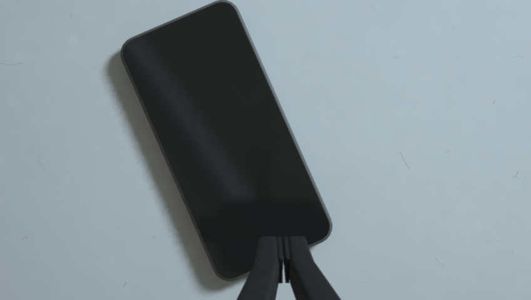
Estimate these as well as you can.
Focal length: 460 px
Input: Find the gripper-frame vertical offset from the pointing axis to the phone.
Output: 10mm up.
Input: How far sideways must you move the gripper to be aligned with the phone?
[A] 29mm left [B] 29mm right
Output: [A] 29mm left
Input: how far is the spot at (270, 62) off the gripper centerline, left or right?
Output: 1mm left.
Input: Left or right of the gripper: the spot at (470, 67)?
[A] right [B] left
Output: [A] right
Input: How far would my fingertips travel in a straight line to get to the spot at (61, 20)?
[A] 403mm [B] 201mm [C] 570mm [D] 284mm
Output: [B] 201mm
